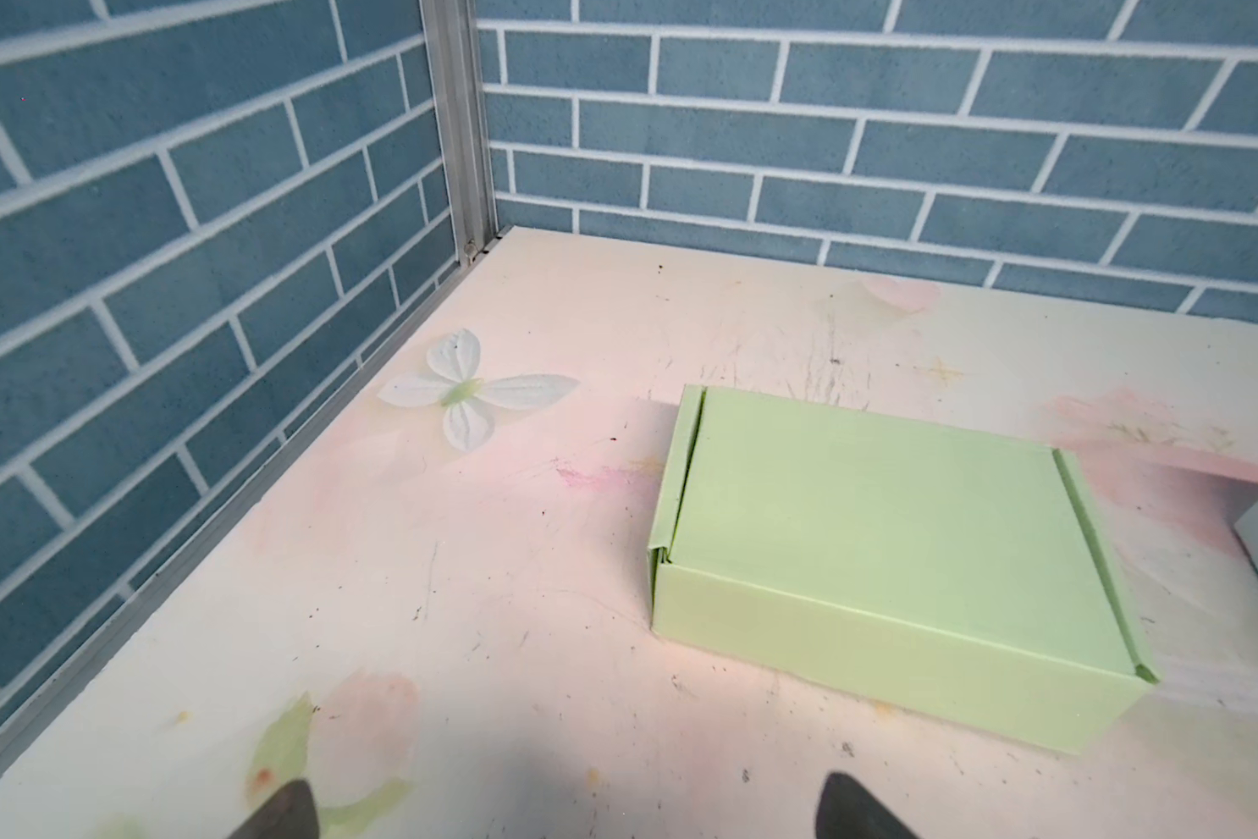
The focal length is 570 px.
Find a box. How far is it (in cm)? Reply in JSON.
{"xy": [880, 554], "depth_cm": 20.8}
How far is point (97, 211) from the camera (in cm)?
25.4
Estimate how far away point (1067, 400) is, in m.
0.33
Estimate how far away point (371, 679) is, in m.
0.23
